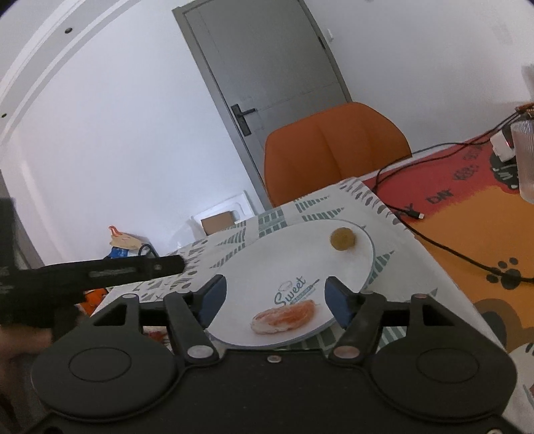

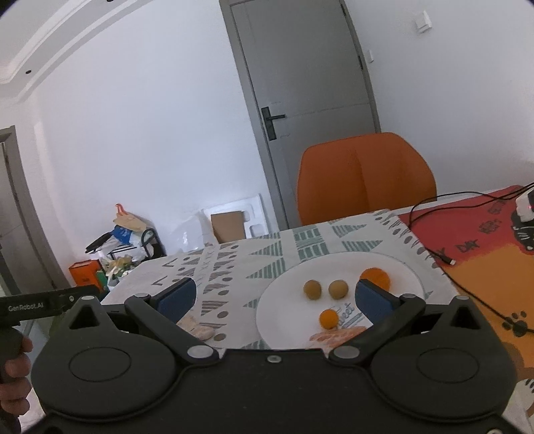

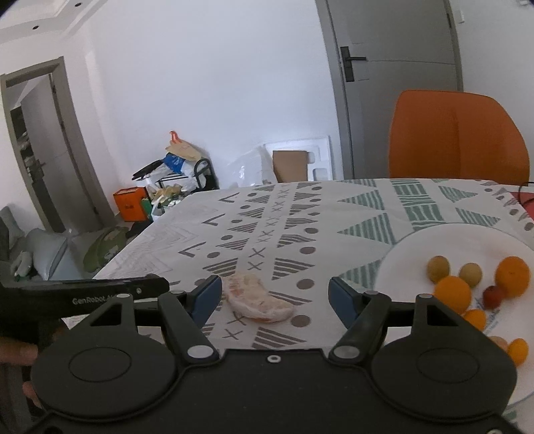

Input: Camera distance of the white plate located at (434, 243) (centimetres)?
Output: 22 cm
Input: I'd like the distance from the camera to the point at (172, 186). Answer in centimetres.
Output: 183 cm
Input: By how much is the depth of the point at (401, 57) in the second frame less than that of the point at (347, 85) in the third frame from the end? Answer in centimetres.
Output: 52 cm
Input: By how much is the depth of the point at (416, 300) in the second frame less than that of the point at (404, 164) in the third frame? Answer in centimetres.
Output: 48 cm
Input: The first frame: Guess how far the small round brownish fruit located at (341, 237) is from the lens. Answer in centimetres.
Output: 27 cm
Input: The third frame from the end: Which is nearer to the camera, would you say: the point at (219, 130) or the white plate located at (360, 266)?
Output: the white plate located at (360, 266)
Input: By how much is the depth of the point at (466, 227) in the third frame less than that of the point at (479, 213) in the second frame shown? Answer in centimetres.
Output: 20 cm
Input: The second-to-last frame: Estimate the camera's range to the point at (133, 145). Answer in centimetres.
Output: 167 cm
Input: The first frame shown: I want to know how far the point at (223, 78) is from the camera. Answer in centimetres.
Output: 148 cm
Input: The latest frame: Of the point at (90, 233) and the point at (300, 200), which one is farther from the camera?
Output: the point at (90, 233)
